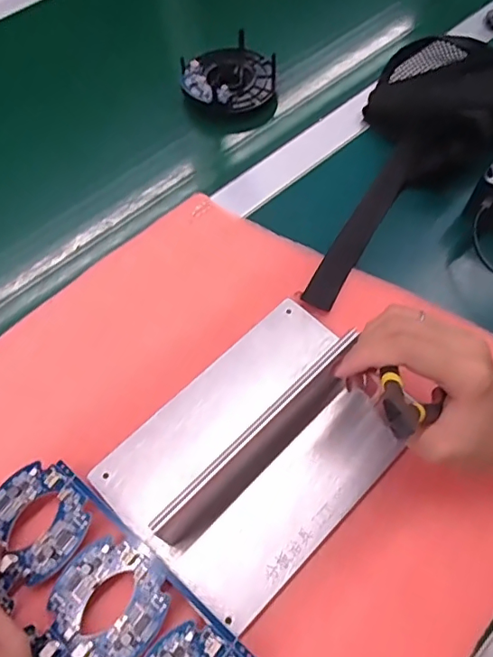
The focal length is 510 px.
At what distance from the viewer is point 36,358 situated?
402 mm

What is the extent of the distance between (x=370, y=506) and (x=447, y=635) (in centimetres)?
8.6

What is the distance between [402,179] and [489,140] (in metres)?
0.079

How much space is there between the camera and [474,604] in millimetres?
324

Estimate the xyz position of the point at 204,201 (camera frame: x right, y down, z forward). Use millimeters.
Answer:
(-39, -117, 475)

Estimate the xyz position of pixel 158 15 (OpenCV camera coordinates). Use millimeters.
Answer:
(-153, -543, 890)

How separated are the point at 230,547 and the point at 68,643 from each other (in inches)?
4.24

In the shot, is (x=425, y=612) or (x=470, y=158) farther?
(x=470, y=158)

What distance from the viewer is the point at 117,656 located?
295 mm

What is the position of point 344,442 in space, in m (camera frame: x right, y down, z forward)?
(0.069, 0.080, 0.360)

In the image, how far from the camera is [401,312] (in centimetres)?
30.5

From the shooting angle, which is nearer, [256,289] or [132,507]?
[132,507]

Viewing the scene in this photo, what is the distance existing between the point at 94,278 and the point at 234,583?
26.4 cm

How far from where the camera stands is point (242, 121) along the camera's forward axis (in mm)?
558

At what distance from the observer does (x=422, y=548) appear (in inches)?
13.40

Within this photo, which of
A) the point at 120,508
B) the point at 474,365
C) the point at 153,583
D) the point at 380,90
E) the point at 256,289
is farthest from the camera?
the point at 380,90

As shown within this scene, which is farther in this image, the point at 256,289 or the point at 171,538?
the point at 256,289

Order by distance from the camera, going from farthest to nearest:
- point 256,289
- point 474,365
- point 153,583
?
point 256,289 > point 153,583 > point 474,365

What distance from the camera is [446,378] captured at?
0.914 ft

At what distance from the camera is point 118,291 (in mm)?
436

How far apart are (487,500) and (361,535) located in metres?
0.087

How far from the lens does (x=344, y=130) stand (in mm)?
549

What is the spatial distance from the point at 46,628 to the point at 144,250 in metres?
0.291
